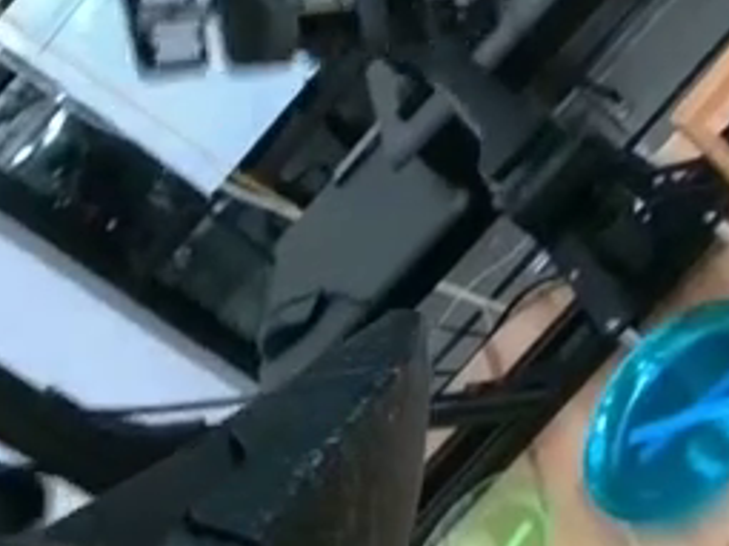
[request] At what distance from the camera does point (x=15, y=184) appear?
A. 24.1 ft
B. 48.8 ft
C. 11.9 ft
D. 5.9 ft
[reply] C
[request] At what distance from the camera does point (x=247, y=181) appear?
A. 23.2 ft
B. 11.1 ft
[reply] B
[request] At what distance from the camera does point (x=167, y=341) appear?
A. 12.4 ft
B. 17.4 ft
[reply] A
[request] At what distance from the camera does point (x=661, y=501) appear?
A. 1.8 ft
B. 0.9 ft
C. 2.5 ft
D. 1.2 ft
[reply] A
